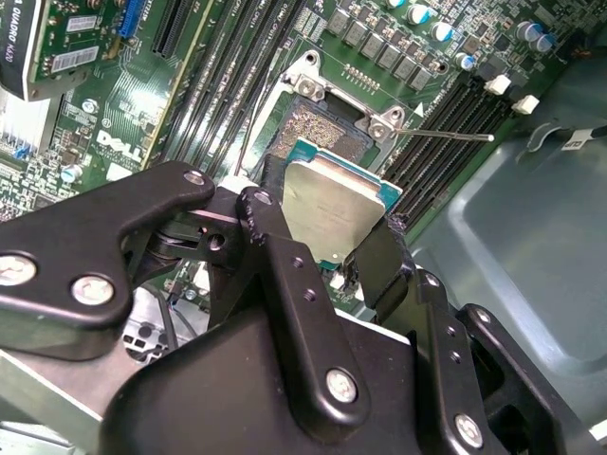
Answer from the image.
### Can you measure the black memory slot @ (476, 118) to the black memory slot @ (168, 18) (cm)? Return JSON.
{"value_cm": 16.8}

